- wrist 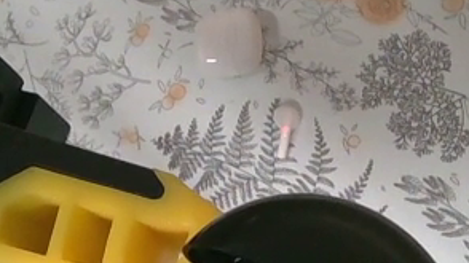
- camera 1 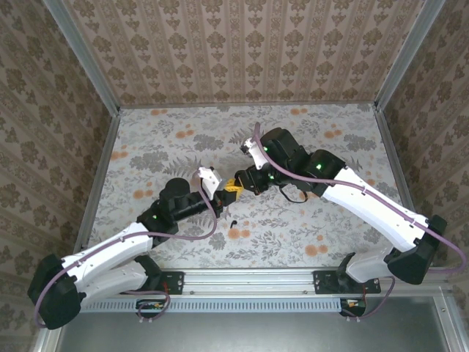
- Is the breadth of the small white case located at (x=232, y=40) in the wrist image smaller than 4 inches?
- Yes
